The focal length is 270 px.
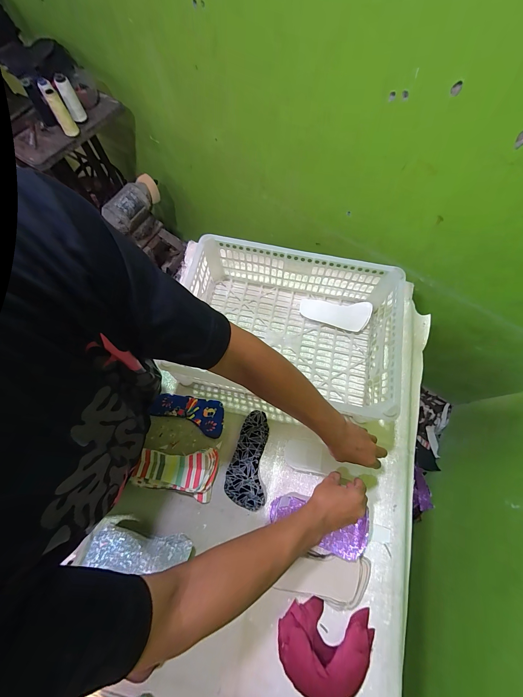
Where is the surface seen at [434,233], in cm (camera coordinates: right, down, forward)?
(45.9, -30.6, 70.7)

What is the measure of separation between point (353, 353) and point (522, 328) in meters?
0.558

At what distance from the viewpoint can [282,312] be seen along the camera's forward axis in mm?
679

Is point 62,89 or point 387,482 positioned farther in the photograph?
point 62,89

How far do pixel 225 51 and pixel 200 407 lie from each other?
88.6 cm

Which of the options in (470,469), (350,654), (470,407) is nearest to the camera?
(350,654)

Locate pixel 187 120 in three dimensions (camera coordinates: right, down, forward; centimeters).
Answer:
(-24.9, -76.2, 89.1)

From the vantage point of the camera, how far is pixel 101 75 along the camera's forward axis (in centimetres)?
97.3

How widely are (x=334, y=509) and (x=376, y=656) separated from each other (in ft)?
0.935

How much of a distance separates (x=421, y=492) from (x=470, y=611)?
1.295 ft

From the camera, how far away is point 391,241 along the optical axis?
80.5 cm

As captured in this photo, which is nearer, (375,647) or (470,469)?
(375,647)

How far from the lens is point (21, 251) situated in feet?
0.622

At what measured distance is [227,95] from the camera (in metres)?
0.762

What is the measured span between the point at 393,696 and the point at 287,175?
47.83 inches

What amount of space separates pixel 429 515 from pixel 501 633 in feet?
1.263

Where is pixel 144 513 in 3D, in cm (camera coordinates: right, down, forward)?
(-23.3, 33.0, 53.2)

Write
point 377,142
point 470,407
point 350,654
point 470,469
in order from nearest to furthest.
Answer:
point 350,654 → point 377,142 → point 470,469 → point 470,407

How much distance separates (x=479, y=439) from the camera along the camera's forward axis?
105.0 cm

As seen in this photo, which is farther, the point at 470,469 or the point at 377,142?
the point at 470,469

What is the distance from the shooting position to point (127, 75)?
90.8 cm

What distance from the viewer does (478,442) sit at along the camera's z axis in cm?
104.6

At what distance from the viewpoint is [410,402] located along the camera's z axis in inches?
24.59
